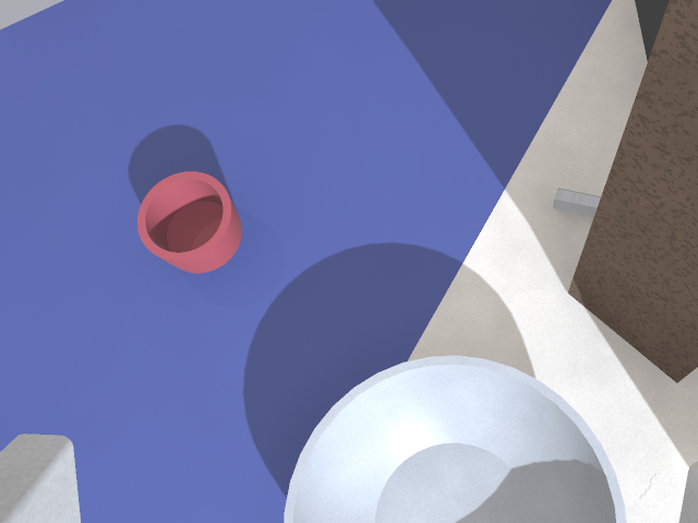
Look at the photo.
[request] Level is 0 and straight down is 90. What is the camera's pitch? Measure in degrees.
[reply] 68°
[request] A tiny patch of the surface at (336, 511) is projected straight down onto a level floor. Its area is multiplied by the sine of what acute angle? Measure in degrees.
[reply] 41°
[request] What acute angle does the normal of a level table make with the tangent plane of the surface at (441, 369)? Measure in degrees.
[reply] 16°
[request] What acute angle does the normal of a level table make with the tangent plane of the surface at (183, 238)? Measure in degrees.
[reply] 90°
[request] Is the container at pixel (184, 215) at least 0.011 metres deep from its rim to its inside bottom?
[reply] Yes
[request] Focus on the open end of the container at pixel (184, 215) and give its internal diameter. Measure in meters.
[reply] 0.032 metres
